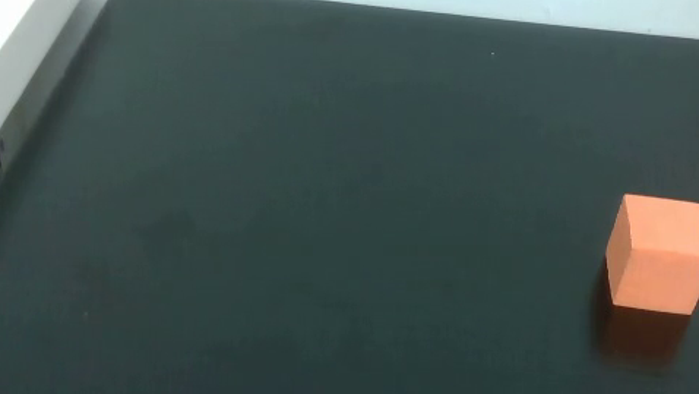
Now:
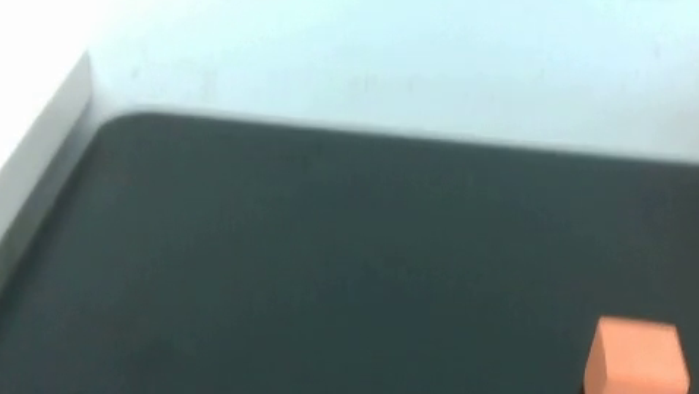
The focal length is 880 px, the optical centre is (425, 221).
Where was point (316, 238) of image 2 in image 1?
[333, 113]
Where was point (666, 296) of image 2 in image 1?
[692, 175]
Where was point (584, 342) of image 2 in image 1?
[607, 217]
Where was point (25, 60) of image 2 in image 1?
out of view
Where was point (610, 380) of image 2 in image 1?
[634, 252]
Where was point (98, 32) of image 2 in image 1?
out of view
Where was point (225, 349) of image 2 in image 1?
[243, 220]
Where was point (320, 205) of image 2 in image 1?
[337, 81]
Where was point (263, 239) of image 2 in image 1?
[279, 113]
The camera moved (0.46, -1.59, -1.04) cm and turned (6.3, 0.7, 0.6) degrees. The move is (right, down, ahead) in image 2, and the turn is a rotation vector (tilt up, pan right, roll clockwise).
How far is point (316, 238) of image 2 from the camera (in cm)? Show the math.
Same point in image 1: (333, 113)
Lens distortion: small
With the camera's turn undone = (333, 113) rotated by (-6.3, -0.7, -0.6) degrees = (322, 211)
Shift in y = 211 − 238 = -27 px
Pixels from centre = 211 − 221 = -10 px
Depth = (focal length × move down − pixels from centre × move ahead) ÷ shift = (880 × (-1.59) − (-10) × (-1.04)) ÷ (-27) = (-1399.2 − 10.4) ÷ (-27) = -1409.6 ÷ (-27) = 52.2 cm
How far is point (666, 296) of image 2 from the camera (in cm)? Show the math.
Same point in image 1: (692, 175)
Lens distortion: small
With the camera's turn undone = (692, 175) rotated by (-6.3, -0.7, -0.6) degrees = (680, 269)
Shift in y = 269 − 296 = -27 px
Pixels from centre = 269 − 221 = 48 px
Depth = (focal length × move down − pixels from centre × move ahead) ÷ shift = (880 × (-1.59) − 48 × (-1.04)) ÷ (-27) = (-1399.2 − (-49.92)) ÷ (-27) = -1349.28 ÷ (-27) = 50.0 cm
